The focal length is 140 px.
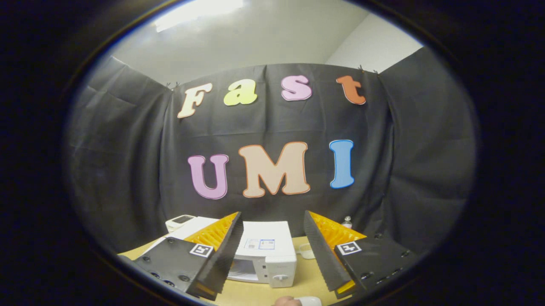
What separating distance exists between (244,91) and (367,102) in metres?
0.883

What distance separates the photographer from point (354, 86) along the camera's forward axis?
0.755 m

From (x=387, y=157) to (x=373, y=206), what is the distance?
40.3cm

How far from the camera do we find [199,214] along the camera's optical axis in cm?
72.0

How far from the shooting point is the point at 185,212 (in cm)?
71.6

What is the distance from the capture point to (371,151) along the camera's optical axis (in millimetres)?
719

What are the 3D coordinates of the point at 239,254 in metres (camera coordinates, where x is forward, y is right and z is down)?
(0.276, -0.093, 0.311)

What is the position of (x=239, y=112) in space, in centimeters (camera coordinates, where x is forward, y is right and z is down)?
(78.1, -20.8, -30.2)

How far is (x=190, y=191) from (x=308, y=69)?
4.226 feet

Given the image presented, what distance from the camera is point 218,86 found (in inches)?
31.89

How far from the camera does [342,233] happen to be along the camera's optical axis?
0.090 m

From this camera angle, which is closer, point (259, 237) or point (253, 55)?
point (259, 237)

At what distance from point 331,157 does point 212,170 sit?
2.297 feet

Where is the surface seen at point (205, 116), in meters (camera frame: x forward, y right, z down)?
(0.783, -0.446, -0.295)

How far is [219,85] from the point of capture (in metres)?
0.811

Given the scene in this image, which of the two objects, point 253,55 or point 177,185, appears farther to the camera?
point 253,55

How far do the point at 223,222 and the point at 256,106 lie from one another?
0.785 metres

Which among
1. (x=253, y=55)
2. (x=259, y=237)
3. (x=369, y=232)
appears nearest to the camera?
(x=259, y=237)

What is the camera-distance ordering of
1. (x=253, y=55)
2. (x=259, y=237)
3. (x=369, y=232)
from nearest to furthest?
(x=259, y=237), (x=369, y=232), (x=253, y=55)

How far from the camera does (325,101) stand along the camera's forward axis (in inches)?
30.37

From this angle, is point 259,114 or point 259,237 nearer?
point 259,237

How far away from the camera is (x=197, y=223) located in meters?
0.490

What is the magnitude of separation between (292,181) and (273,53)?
214.8 centimetres
